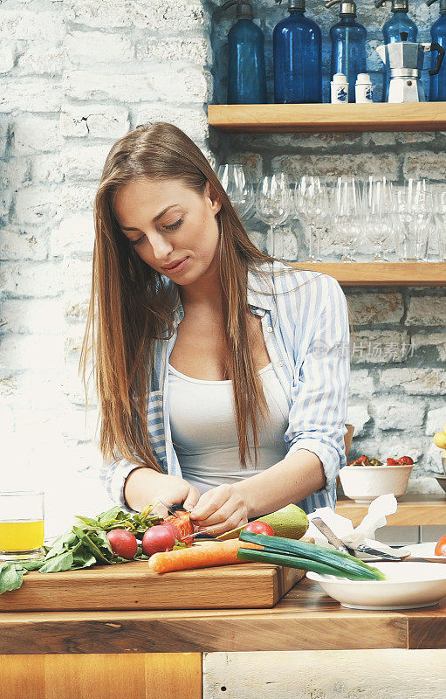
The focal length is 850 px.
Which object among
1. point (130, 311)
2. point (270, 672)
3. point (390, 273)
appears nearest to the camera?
point (270, 672)

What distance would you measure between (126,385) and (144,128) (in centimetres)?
56

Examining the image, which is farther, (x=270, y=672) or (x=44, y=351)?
(x=44, y=351)

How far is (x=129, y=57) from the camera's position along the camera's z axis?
2709 mm

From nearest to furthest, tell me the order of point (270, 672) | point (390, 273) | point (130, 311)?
point (270, 672)
point (130, 311)
point (390, 273)

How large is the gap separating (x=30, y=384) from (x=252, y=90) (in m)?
1.25

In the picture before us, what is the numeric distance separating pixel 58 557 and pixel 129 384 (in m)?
0.72

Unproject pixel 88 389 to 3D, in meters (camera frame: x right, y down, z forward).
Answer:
(-0.41, 0.12, 2.62)

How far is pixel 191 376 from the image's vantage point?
1.87 metres

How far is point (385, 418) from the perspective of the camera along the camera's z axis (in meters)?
2.96

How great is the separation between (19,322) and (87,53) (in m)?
0.92

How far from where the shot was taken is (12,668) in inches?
41.3

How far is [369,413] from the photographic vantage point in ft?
9.71

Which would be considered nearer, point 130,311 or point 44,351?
point 130,311

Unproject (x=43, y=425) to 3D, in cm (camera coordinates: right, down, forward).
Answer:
(-62, 26, 293)

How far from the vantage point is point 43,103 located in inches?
117

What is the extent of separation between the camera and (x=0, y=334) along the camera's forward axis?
9.66 feet

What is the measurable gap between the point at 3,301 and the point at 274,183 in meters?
1.02

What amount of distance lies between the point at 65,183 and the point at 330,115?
90 centimetres

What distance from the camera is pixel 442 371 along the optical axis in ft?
9.71

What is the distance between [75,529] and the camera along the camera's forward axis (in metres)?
1.18

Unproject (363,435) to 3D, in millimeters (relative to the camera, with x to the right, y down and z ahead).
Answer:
(488, 298, 2957)
